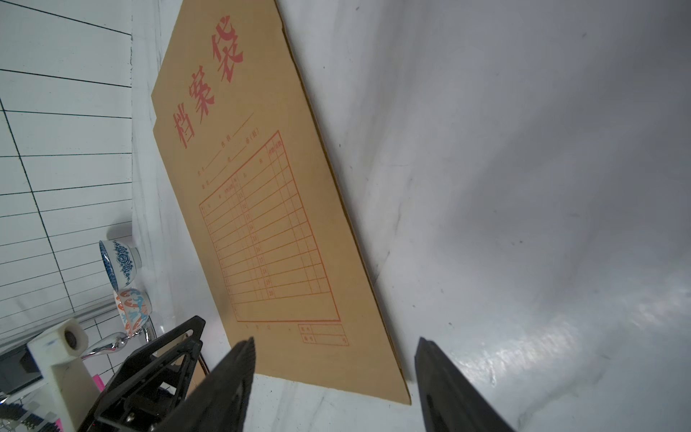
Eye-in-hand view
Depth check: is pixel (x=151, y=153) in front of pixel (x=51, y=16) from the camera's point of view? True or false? False.
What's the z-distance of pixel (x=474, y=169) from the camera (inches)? 4.2
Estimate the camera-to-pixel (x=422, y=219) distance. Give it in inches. 5.0
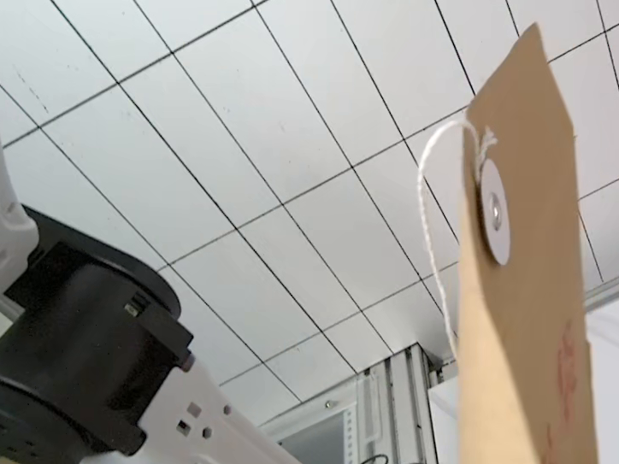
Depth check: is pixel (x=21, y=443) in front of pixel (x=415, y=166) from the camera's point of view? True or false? True.
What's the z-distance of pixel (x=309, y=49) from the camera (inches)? 21.2
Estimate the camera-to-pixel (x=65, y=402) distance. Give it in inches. 11.4
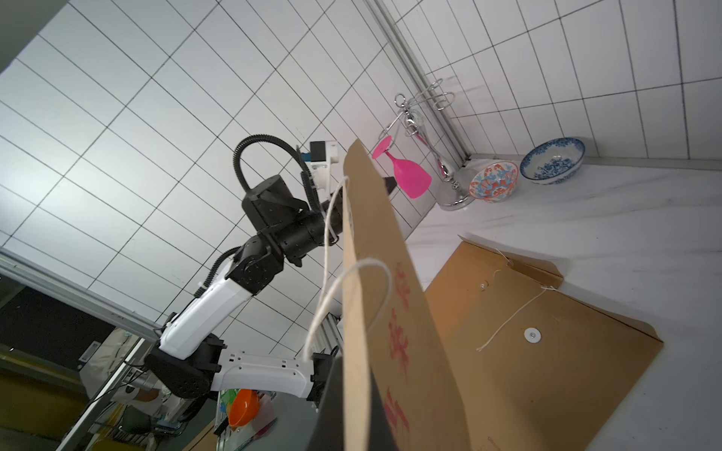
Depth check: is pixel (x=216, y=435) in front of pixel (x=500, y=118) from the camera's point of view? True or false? False.
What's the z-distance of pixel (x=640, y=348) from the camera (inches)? 13.8
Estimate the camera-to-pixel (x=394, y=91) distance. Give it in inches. 31.2
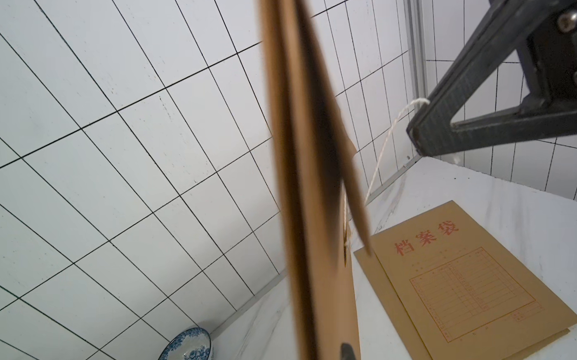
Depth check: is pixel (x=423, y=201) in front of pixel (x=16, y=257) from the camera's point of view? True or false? False.
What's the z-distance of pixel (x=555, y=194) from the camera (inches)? 23.3
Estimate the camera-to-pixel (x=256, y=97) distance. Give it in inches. 21.9
